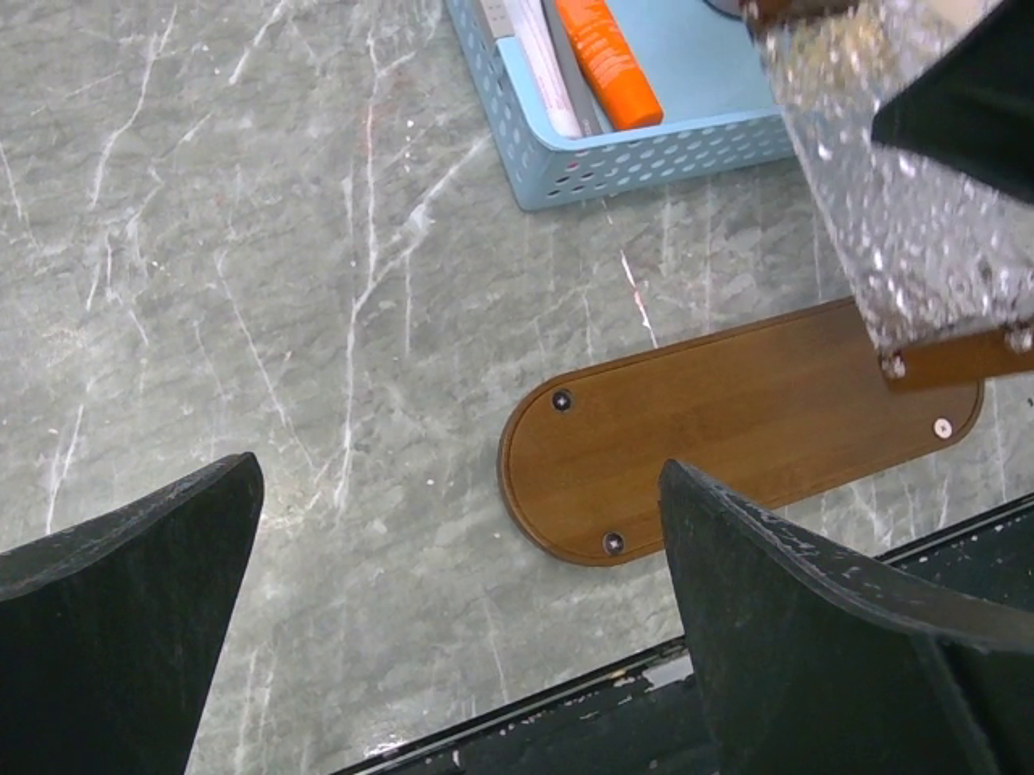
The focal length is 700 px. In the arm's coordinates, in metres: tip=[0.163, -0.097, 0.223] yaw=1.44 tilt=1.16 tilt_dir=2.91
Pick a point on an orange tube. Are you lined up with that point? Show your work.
Orange tube: at (605, 55)
Going straight down, the gripper lands at: (378, 534)
Error right in the picture ~ 0.115 m
Error up in the picture ~ 0.280 m
Picture right, in the arm's axes = (cos(yaw), sin(yaw)) = (cos(1.44), sin(1.44)) = (0.130, 0.991)
Picture up, in the arm's axes = (-sin(yaw), cos(yaw)) = (-0.991, 0.130)
Move = error right * picture right + error up * picture up = 0.115 * (0.130, 0.991) + 0.280 * (-0.991, 0.130) = (-0.263, 0.150) m
Goal = tip + move = (0.163, -0.097) + (-0.263, 0.150) = (-0.100, 0.053) m
Distance to move = sqrt((-0.263)**2 + 0.150**2) = 0.303 m
Lined up (within 0.02 m)? 0.303 >= 0.02, so no
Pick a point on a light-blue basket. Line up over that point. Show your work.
Light-blue basket: at (722, 133)
Going straight down, the gripper lands at: (378, 534)
Error right in the picture ~ 0.165 m
Error up in the picture ~ 0.209 m
Picture right, in the arm's axes = (cos(yaw), sin(yaw)) = (cos(1.44), sin(1.44)) = (0.130, 0.991)
Picture up, in the arm's axes = (-sin(yaw), cos(yaw)) = (-0.991, 0.130)
Move = error right * picture right + error up * picture up = 0.165 * (0.130, 0.991) + 0.209 * (-0.991, 0.130) = (-0.186, 0.191) m
Goal = tip + move = (0.163, -0.097) + (-0.186, 0.191) = (-0.023, 0.094) m
Distance to move = sqrt((-0.186)**2 + 0.191**2) = 0.267 m
Already lined up (within 0.02 m)? 0.267 >= 0.02, so no
